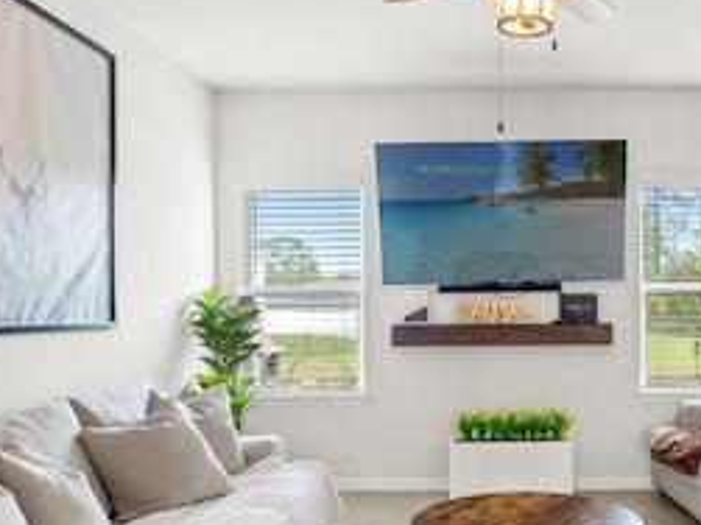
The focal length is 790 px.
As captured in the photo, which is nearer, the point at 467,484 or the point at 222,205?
the point at 467,484

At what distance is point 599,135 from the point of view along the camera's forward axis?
5218 mm

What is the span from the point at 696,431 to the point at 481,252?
1.85 metres

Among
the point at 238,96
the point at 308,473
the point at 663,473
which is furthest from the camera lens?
the point at 238,96

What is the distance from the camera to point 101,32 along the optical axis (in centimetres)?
428

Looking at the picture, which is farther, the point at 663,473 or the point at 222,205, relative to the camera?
the point at 222,205

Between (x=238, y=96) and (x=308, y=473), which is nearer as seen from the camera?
(x=308, y=473)

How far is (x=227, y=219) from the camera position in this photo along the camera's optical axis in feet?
19.0

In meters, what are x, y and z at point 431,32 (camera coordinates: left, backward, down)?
(-0.47, -4.31, -1.25)

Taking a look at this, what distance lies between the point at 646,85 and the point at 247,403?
11.0 ft

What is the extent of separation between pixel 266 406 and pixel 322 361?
482 mm

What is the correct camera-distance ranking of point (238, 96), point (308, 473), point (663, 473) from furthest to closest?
point (238, 96) > point (663, 473) > point (308, 473)

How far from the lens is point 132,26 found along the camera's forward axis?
4525 mm

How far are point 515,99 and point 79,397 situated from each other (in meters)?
3.31

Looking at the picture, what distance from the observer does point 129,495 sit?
132 inches

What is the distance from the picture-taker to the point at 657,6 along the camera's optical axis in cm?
371

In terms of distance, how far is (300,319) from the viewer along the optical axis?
5.74 meters

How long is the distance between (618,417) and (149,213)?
324 centimetres

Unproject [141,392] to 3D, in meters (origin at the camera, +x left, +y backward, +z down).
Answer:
(0.96, -4.10, 0.64)

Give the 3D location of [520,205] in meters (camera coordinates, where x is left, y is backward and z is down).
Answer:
(-1.19, -5.27, -0.39)

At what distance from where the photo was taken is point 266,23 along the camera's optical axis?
4324 millimetres

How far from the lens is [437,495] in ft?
17.1

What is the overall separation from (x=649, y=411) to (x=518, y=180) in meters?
1.84
